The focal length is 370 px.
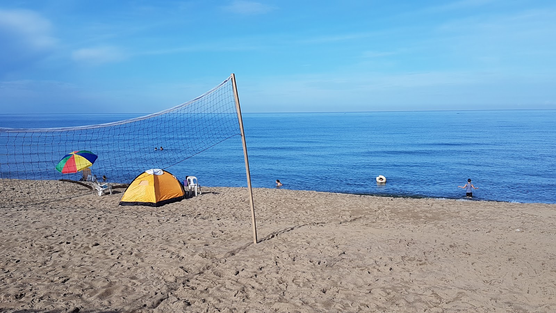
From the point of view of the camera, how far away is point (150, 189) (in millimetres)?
12898

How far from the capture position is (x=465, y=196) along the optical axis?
18.8 m

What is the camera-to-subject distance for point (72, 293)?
5711mm

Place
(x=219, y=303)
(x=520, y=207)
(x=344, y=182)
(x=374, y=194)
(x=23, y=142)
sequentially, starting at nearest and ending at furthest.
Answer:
1. (x=219, y=303)
2. (x=520, y=207)
3. (x=374, y=194)
4. (x=344, y=182)
5. (x=23, y=142)

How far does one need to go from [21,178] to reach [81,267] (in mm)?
20000

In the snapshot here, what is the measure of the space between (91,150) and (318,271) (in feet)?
132

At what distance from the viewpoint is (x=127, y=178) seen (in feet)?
74.7

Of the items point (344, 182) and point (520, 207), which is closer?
point (520, 207)

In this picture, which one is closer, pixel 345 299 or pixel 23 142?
pixel 345 299

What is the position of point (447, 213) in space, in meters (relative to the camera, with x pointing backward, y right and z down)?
(-12.37, 5.69, 1.90)

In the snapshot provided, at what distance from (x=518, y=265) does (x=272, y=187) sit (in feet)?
52.0

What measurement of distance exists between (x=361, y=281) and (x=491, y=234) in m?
4.97

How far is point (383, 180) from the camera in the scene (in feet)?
73.6

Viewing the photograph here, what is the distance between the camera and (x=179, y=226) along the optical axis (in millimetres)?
9805

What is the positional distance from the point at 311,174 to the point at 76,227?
19.2 metres

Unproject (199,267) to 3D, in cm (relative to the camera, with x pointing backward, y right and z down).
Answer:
(-689, -147, 207)

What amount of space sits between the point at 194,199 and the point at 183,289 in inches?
336

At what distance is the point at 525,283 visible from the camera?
20.5 feet

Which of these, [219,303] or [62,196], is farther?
[62,196]

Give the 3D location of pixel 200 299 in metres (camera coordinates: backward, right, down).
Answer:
(-5.64, -1.19, 2.20)

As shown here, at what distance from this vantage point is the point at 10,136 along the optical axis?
62688mm

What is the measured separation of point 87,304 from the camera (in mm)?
5383

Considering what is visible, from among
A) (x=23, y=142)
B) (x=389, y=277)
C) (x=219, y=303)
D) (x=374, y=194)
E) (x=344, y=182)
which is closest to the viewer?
(x=219, y=303)
